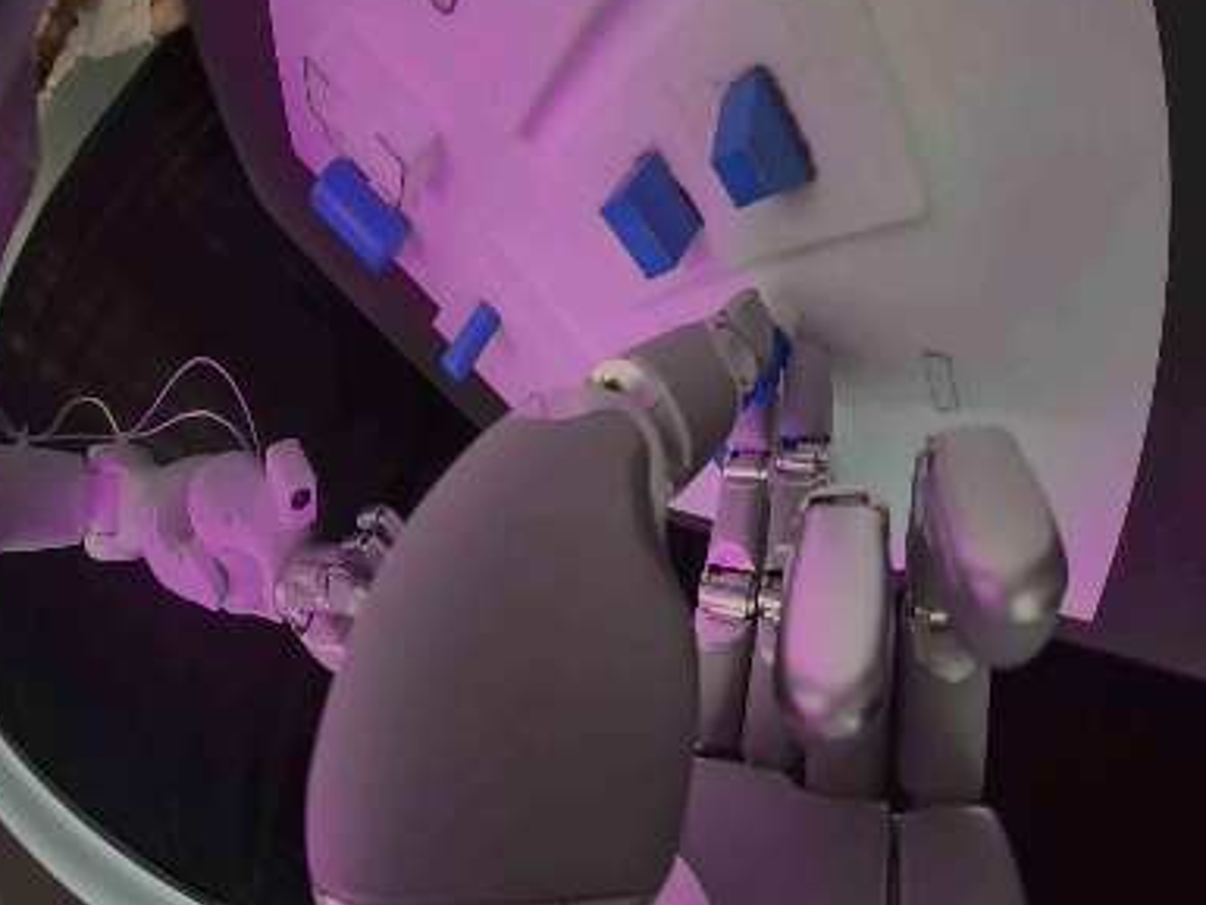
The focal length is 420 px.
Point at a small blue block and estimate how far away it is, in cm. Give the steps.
Location: (646, 211)
Opposite edges: (627, 180), (681, 256)
Apparent span = √((681 - 627)² + (256 - 180)²) = 93 px
Real span ≈ 2.1 cm
Distance from the camera = focal length · real span / apparent span = 420 · 2.1 / 93 = 9.5 cm
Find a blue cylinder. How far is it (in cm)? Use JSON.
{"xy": [343, 195], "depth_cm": 18.0}
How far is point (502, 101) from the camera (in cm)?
10.4
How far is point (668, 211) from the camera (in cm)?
10.0
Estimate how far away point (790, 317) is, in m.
0.12
